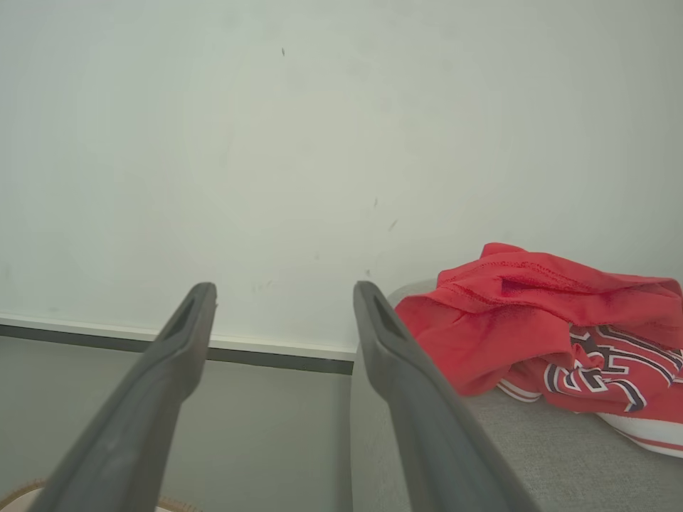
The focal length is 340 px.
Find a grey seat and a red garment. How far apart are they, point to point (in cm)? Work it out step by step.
Grey seat: pixel (582, 468), depth ≈ 21.9 cm
Red garment: pixel (538, 326), depth ≈ 22.5 cm
Difference across the image ≈ 10.0 cm
Depth difference = 22.5 - 21.9 = 0.6 cm
Total distance = √(difference across the image² + depth difference²) = √(10.0² + 0.6²) = 10.0 cm
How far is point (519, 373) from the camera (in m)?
0.251
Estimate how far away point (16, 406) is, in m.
0.652
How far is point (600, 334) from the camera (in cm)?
23.8
